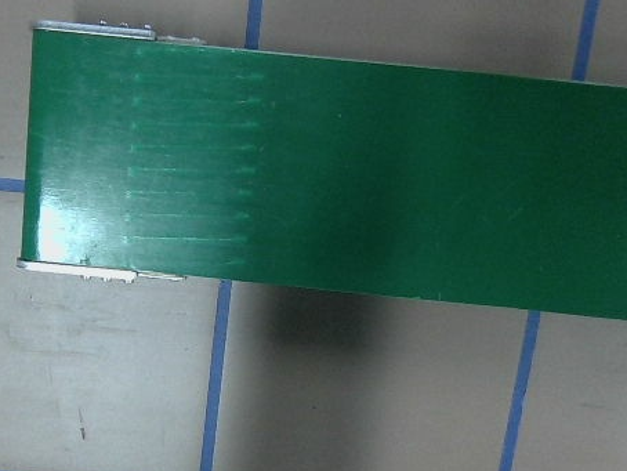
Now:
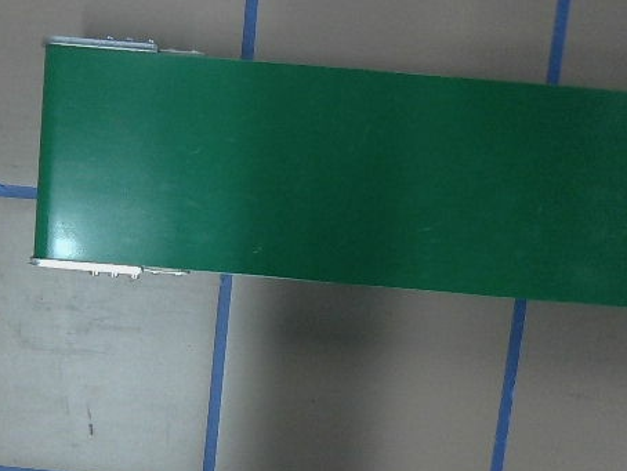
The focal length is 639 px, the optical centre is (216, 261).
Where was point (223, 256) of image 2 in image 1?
[218, 261]
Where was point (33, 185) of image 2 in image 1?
[21, 178]
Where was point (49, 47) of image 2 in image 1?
[36, 32]
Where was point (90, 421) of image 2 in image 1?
[82, 425]
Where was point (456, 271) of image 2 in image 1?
[471, 281]
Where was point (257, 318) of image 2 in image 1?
[258, 321]
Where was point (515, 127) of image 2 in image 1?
[541, 129]
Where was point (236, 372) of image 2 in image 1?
[235, 376]
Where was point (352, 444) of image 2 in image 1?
[354, 451]
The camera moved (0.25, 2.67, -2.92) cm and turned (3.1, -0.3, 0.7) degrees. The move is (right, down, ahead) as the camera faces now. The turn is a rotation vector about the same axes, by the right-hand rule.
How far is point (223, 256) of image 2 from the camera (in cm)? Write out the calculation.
Same point in image 1: (218, 261)
Lens distortion: small
Without the rotation = (218, 261) rotated by (-3.1, 0.3, -0.7) degrees = (222, 296)
Parallax in y = 296 - 256 = 40 px
Pixels from centre = 296 - 261 = 35 px
Depth = (focal length × move down - pixels from centre × move ahead) / parallax = (639 × 2.67 - 35 × (-2.92)) / 40 = (1706.13 - (-102.2)) / 40 = 1808.33 / 40 = 45.2 cm
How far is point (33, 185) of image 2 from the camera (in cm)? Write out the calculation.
Same point in image 1: (21, 178)
Lens distortion: small
Without the rotation = (21, 178) rotated by (-3.1, 0.3, -0.7) degrees = (25, 215)
Parallax in y = 215 - 185 = 30 px
Pixels from centre = 215 - 261 = -46 px
Depth = (focal length × move down - pixels from centre × move ahead) / parallax = (639 × 2.67 - (-46) × (-2.92)) / 30 = (1706.13 - 134.32) / 30 = 1571.81 / 30 = 52.4 cm
